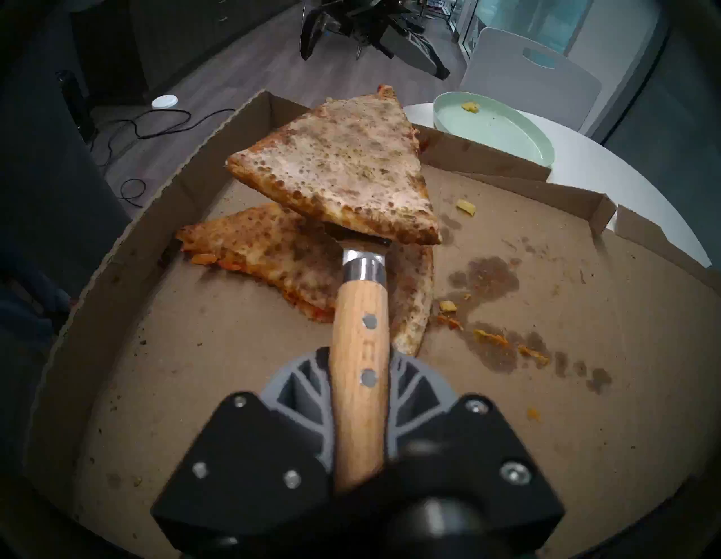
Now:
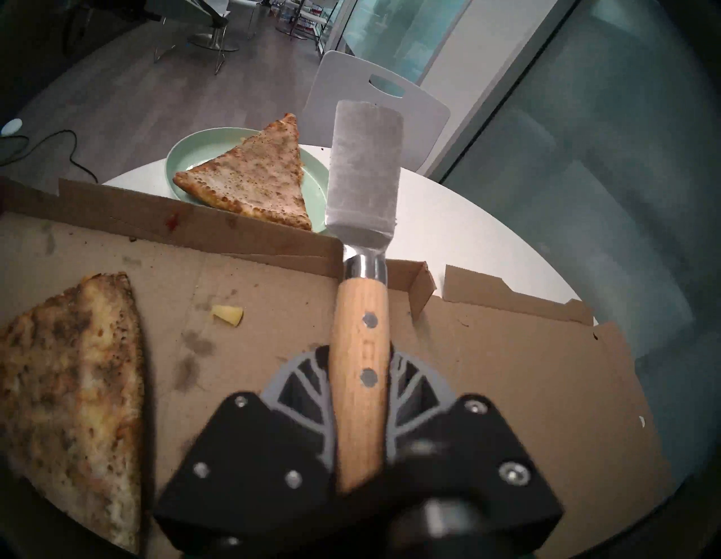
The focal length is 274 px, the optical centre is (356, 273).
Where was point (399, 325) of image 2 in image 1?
[584, 241]
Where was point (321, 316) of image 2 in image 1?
[527, 222]
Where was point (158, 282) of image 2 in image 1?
hidden
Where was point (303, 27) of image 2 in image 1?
[432, 7]
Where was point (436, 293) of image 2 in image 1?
[609, 227]
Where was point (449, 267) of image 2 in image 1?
[620, 207]
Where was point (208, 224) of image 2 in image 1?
[448, 148]
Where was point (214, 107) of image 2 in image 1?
[360, 90]
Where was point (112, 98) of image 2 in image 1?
[268, 83]
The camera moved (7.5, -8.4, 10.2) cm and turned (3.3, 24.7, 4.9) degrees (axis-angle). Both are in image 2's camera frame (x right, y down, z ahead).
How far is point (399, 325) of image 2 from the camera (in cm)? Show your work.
Same point in image 1: (584, 241)
Lens distortion: too large to triangulate
Depth ≈ 26.3 cm
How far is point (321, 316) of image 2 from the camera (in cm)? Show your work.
Same point in image 1: (527, 222)
Lens distortion: too large to triangulate
Depth ≈ 23.1 cm
